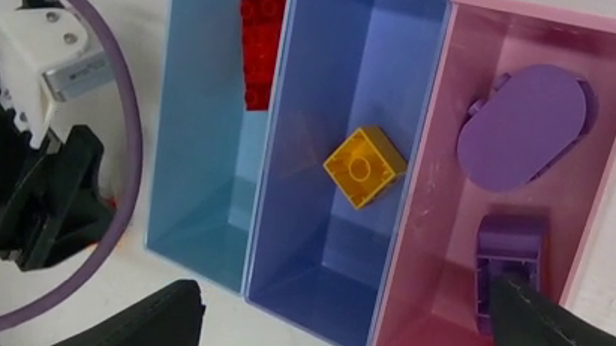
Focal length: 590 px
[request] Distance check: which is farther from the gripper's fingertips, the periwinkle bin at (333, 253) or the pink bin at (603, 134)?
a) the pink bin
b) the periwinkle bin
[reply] b)
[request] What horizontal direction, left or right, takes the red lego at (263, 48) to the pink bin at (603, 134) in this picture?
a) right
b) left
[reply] a)
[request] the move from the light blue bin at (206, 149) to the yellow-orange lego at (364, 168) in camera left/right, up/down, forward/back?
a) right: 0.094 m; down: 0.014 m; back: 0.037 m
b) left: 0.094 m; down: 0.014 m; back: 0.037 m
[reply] a)
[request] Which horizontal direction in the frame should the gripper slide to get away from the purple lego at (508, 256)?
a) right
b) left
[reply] b)
